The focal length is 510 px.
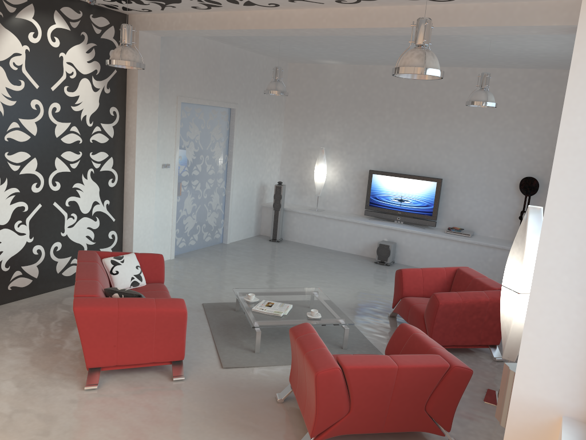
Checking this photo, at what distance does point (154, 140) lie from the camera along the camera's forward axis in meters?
7.13

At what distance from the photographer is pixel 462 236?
8.73m

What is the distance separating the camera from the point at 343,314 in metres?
5.57

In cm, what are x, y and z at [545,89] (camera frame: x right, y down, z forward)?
(409, -211, 821)

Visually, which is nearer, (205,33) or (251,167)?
(205,33)

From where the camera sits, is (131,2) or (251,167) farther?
(251,167)

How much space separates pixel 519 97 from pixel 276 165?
15.5 feet

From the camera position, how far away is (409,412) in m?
3.62

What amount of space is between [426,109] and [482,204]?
77.4 inches

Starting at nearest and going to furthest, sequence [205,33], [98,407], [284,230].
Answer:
[98,407]
[205,33]
[284,230]

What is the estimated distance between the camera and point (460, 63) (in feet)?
27.5

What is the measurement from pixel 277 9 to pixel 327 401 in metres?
4.14

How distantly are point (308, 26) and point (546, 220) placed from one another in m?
4.08

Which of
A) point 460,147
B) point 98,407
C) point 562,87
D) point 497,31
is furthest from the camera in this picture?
point 460,147

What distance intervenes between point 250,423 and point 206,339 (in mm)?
1558

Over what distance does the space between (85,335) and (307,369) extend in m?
1.89

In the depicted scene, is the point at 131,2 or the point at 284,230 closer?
the point at 131,2

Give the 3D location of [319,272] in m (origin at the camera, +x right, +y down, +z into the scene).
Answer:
(0.42, 0.84, 8.13)

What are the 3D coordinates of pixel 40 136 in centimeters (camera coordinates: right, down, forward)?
(-289, -96, 583)

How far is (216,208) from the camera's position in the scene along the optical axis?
9160 mm

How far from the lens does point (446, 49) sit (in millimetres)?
7155

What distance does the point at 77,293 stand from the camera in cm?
427

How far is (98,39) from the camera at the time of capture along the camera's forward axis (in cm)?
629
